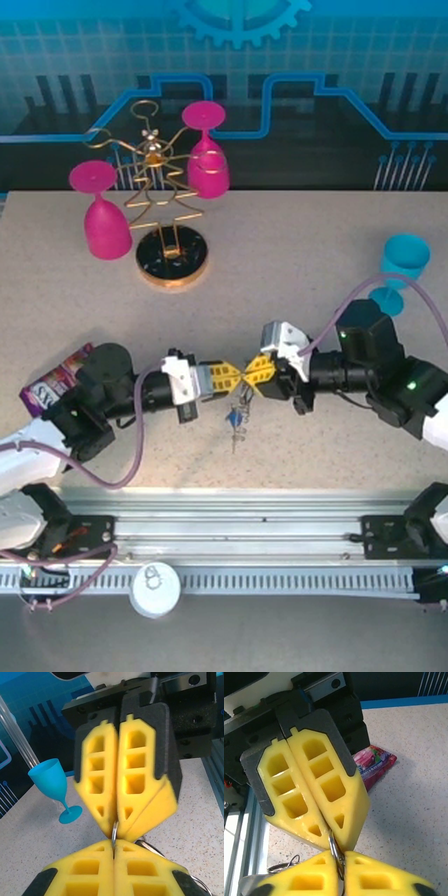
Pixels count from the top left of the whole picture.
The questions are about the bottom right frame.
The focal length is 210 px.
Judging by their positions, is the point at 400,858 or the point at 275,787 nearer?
the point at 275,787

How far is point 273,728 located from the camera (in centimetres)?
11.7

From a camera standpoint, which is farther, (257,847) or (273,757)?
(257,847)

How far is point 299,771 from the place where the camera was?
0.336 ft

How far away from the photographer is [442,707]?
0.66 meters

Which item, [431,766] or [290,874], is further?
[431,766]

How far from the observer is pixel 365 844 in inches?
13.47

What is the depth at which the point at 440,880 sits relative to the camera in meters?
0.30

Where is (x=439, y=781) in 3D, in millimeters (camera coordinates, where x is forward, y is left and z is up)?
(435, -221, 4)

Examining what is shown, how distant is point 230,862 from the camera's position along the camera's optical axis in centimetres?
32.4

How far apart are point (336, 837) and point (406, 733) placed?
1.730 feet

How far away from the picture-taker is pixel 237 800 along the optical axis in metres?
0.40

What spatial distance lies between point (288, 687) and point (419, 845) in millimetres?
316

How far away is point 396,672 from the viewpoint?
657mm

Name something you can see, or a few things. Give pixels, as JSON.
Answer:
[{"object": "keyring", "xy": [333, 845]}]

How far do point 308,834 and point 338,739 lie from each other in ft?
0.16

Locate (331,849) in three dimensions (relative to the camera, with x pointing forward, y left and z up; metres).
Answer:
(0.089, 0.002, -0.028)

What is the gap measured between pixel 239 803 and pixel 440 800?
1.276 feet
